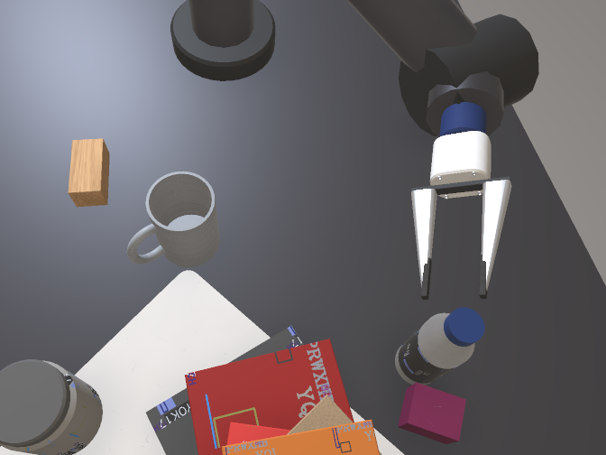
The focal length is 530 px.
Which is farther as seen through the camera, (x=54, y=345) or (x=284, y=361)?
(x=54, y=345)

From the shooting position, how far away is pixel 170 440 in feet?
1.666

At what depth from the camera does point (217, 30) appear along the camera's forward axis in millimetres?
676

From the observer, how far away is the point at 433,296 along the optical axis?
24.01 inches

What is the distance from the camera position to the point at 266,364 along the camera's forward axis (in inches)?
19.53

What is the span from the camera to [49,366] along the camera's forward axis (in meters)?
0.431

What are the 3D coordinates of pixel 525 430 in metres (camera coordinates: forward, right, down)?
(0.554, 0.228, 0.207)

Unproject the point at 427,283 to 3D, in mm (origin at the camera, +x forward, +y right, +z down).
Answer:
(499, 116, 52)

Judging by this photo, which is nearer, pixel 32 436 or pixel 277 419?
pixel 32 436

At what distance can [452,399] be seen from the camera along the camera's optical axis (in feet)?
1.718

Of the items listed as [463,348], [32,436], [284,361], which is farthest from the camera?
[284,361]

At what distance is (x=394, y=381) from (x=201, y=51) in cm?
47.3

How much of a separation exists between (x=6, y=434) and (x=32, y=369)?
50 mm

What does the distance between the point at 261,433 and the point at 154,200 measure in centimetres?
25.5

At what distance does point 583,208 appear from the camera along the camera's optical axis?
1.729 meters

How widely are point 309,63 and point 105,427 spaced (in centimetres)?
52.5

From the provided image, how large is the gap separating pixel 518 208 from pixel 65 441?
21.99 inches

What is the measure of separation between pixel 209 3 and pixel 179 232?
0.301m

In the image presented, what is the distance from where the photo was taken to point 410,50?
23.87 inches

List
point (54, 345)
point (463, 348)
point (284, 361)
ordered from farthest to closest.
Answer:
point (54, 345)
point (284, 361)
point (463, 348)

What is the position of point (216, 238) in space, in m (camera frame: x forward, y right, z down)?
(0.590, -0.096, 0.013)

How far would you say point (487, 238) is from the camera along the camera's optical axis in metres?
0.499
